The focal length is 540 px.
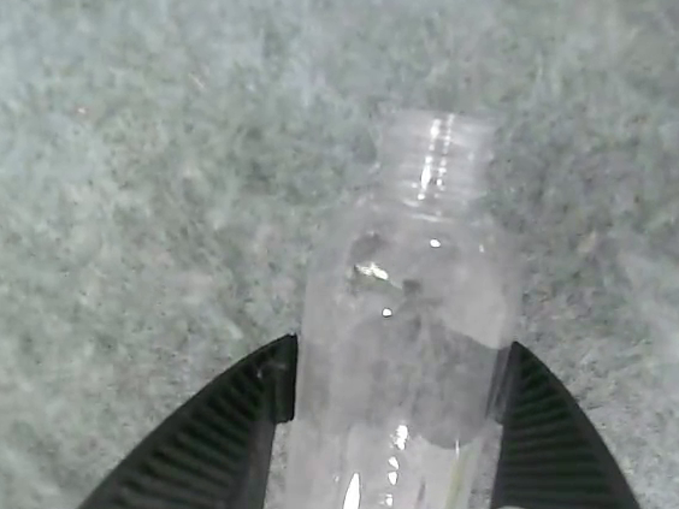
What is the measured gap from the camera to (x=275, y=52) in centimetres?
11.5

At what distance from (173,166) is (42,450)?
8.8cm

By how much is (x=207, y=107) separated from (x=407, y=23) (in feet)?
0.150

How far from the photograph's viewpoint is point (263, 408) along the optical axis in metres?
0.109

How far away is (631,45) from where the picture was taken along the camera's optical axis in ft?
0.378

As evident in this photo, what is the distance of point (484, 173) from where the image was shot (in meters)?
0.120

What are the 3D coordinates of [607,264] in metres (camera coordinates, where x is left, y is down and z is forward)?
(-0.066, 0.002, 0.132)

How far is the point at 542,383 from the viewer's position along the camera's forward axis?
0.366 feet

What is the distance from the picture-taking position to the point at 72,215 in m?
0.127

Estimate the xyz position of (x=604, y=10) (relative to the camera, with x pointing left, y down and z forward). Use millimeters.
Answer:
(-55, -51, 113)

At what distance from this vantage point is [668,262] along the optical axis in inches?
5.20

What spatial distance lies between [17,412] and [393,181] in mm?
115

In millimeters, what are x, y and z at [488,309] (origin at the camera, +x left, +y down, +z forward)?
(-34, 13, 125)

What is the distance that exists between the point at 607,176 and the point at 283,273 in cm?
7.9

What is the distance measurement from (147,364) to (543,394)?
0.096 metres

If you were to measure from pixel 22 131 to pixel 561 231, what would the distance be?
0.407 ft

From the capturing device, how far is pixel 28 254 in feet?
0.427

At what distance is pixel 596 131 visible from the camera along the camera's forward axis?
121 mm
